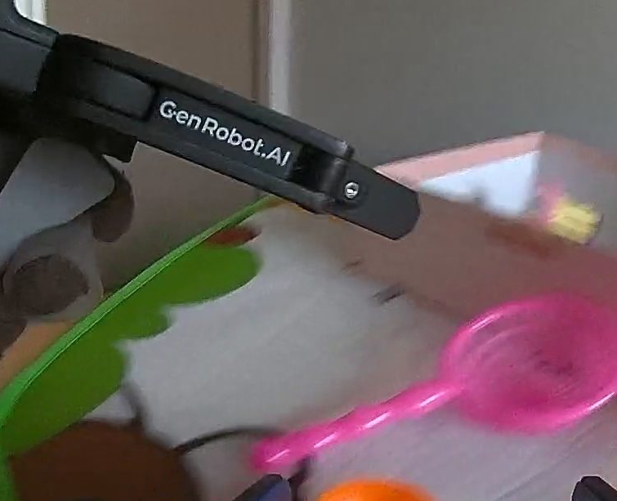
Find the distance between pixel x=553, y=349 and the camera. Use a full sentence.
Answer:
The distance from the camera to pixel x=553, y=349 is 26.5 centimetres.
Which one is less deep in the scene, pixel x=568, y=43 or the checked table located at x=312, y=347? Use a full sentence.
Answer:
I can't spot any checked table.
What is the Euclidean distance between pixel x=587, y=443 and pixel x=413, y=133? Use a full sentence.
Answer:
The 3D distance between pixel x=587, y=443 and pixel x=413, y=133 comes to 133.4 centimetres.
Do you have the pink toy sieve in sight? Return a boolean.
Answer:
true
